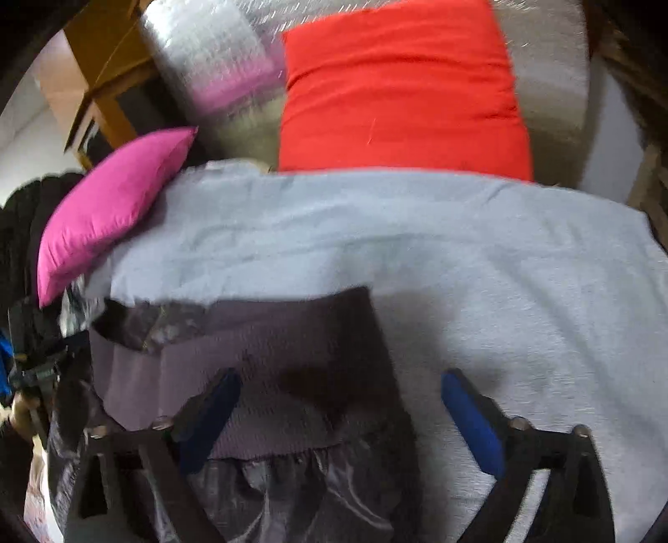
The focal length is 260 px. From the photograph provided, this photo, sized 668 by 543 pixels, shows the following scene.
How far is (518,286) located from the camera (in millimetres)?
147

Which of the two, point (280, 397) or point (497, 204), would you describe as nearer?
point (280, 397)

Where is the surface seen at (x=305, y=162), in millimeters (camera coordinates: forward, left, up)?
(324, 47, 182)

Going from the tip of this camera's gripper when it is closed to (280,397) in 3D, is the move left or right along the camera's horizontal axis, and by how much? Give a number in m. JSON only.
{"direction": "left", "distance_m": 0.034}

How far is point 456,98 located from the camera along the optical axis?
0.217 metres

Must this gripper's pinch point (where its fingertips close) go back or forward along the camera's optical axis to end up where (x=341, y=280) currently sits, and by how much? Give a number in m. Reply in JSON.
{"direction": "forward", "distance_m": 0.061}

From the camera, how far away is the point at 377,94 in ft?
0.826

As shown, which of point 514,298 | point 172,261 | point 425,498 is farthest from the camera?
point 172,261

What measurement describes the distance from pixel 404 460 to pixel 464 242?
0.508ft

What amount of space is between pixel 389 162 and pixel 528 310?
22.5 cm

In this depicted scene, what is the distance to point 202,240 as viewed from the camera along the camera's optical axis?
26.5 centimetres

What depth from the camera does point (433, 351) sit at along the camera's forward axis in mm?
144

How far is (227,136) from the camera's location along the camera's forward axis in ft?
1.956

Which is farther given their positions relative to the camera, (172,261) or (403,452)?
(172,261)

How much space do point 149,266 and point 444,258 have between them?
0.329 meters

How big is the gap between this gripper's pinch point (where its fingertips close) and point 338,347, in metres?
0.017

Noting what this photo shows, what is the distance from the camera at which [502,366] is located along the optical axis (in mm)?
125

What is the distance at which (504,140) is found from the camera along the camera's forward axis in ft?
0.719

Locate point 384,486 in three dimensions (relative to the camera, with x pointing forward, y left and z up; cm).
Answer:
(9.9, -2.2, -9.4)

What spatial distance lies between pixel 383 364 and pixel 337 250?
0.332 feet

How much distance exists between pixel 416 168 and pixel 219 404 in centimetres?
28.9

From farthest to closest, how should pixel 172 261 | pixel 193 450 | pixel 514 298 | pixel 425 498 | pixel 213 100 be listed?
pixel 213 100, pixel 172 261, pixel 514 298, pixel 425 498, pixel 193 450

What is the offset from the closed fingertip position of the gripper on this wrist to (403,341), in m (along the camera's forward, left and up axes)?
(0.024, -0.038, 0.008)

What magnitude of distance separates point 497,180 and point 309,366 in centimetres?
23.6

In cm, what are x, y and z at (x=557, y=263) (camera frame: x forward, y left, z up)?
(14.4, -16.6, 2.3)

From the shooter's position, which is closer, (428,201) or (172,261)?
(428,201)

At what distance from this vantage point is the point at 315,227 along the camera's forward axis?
22.8 cm
